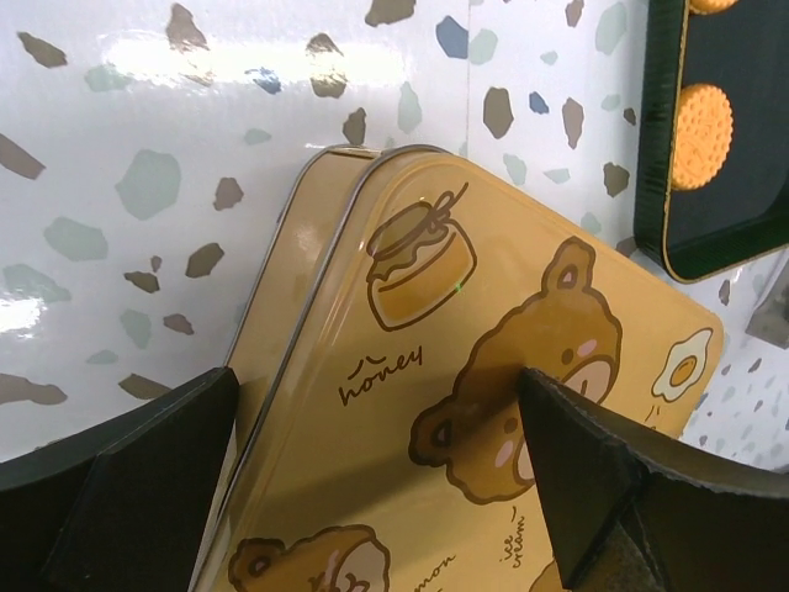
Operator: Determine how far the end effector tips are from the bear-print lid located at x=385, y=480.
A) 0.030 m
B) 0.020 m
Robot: A
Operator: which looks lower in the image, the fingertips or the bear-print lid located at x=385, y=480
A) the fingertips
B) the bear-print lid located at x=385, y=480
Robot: B
